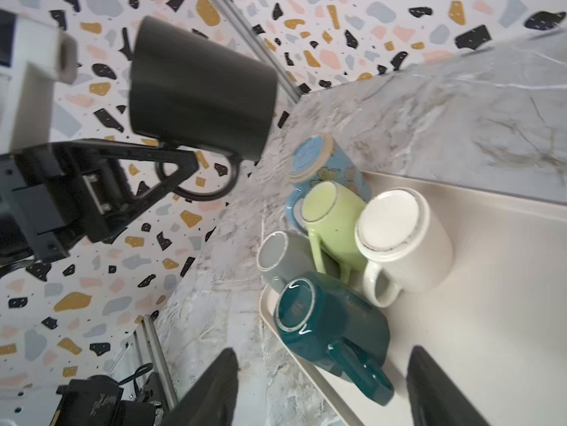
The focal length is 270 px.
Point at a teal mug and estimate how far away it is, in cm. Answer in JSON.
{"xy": [332, 328], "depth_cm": 23.6}
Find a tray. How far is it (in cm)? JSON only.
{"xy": [527, 325], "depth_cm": 22.9}
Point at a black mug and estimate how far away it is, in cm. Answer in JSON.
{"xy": [201, 99], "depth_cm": 19.4}
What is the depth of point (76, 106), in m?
0.573
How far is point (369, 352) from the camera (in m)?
0.268
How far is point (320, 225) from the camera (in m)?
0.308
